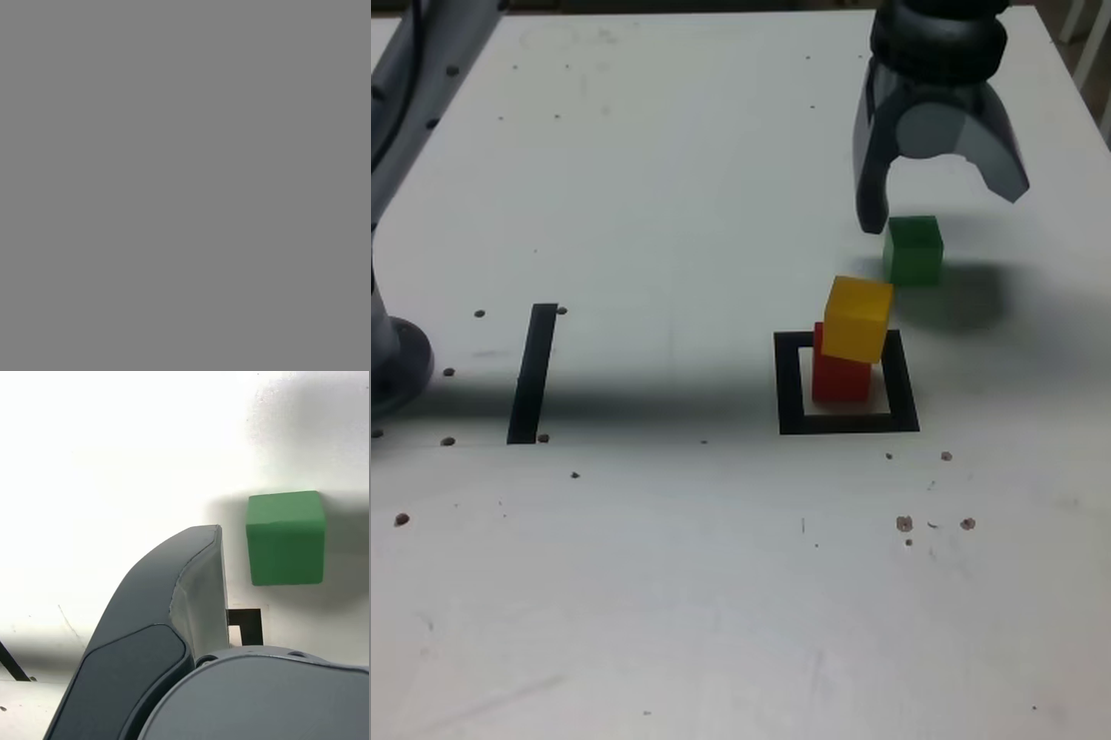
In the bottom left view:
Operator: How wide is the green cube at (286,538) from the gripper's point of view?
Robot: 3.8 cm
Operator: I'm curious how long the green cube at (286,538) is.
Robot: 5.4 cm
